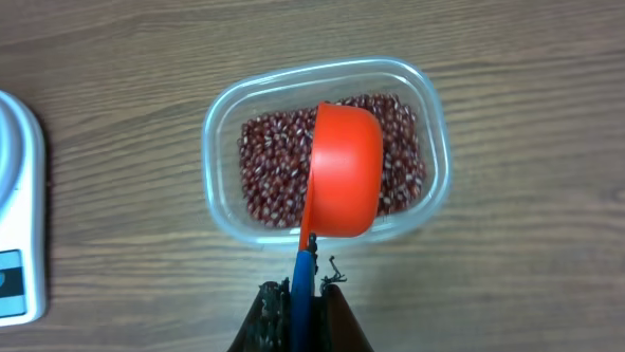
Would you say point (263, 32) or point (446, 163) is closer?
point (446, 163)

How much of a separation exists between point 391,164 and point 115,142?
10.00 inches

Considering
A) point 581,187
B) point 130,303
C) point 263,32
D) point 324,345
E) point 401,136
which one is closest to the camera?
point 324,345

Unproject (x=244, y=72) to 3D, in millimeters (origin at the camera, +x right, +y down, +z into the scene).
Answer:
(-62, -96, 317)

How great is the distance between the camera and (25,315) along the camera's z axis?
0.286 m

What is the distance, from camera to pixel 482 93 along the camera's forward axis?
28.7 cm

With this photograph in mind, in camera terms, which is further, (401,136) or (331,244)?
(331,244)

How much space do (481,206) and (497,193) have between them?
0.016 metres

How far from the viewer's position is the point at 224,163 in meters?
0.241

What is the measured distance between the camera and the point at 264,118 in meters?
0.266

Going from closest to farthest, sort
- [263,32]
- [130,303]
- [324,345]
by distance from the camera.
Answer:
[324,345], [130,303], [263,32]

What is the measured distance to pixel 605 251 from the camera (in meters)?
0.256

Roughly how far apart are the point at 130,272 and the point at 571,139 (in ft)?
1.257

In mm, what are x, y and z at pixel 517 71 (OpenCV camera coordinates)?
(173, -88, 287)

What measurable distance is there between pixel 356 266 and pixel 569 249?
0.529ft

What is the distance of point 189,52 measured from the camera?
328 millimetres

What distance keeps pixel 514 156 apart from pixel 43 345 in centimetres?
42.7

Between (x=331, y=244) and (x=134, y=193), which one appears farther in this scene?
(x=134, y=193)

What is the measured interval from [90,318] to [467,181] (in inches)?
13.33

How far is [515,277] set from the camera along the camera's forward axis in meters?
0.260

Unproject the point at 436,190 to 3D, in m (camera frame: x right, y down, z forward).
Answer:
(0.075, 0.009, 0.207)

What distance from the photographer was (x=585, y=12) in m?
0.290

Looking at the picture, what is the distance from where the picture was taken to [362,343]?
0.062 meters
